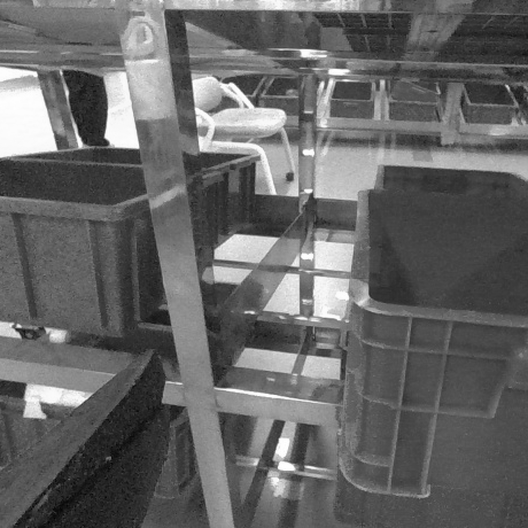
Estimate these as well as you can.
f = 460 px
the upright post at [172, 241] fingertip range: 34.3 centimeters
